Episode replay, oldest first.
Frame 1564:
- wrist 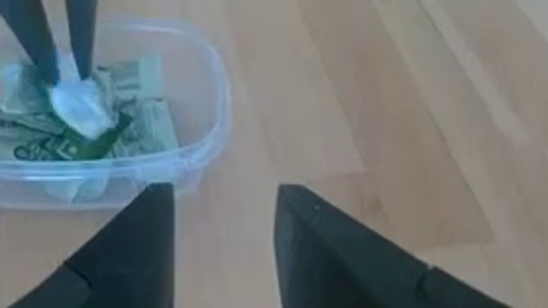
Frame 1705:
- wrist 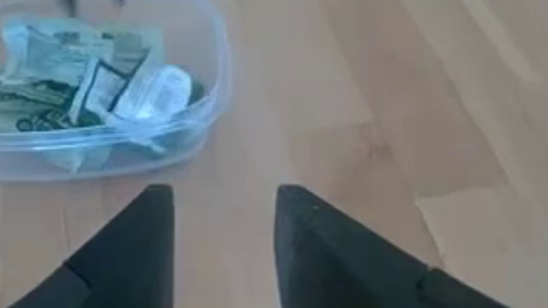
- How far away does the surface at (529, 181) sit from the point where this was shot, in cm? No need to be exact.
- About 32 centimetres
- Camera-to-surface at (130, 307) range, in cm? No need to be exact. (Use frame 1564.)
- About 6 centimetres
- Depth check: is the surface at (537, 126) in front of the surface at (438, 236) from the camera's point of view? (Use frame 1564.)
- Nope
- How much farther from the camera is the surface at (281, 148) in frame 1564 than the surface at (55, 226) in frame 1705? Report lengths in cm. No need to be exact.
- 6 centimetres
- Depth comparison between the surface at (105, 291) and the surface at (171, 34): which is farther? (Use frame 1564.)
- The surface at (171, 34)
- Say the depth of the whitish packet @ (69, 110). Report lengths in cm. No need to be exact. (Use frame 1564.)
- About 29 centimetres
